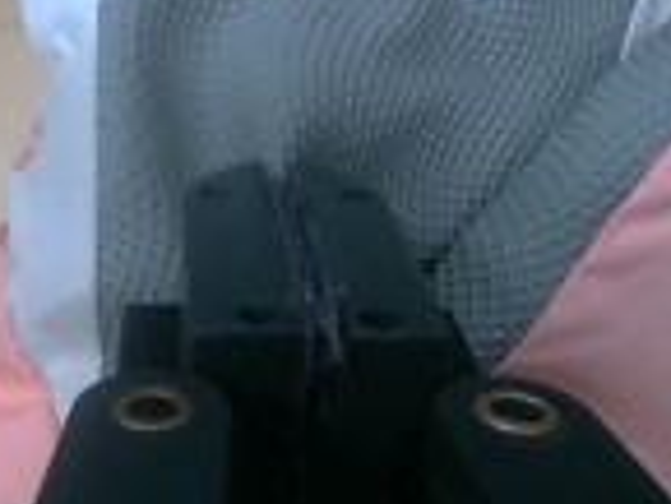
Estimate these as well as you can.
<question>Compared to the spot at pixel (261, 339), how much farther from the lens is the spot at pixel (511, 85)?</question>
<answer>4.3 centimeters</answer>
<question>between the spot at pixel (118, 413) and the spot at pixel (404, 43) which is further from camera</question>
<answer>the spot at pixel (404, 43)</answer>
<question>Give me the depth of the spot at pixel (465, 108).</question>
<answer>12.0 centimeters</answer>
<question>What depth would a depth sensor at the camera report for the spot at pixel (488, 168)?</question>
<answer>12.0 centimeters</answer>
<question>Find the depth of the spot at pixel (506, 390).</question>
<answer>7.7 centimeters</answer>
